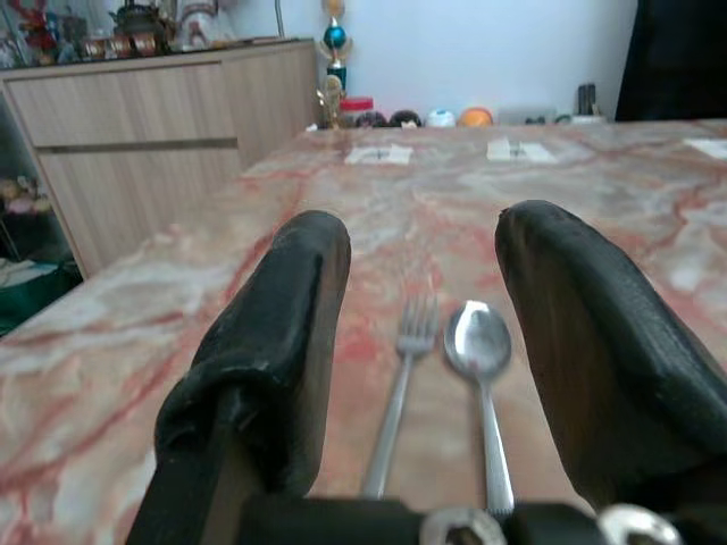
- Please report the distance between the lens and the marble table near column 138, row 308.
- Approx. 349 mm.
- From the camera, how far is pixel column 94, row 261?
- Approx. 1170 mm.
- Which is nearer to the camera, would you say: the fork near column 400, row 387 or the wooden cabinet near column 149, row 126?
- The fork.
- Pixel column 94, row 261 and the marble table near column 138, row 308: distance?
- Approx. 974 mm.
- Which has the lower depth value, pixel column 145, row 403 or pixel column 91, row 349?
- Pixel column 145, row 403.
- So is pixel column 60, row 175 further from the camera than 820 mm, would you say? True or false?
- True.
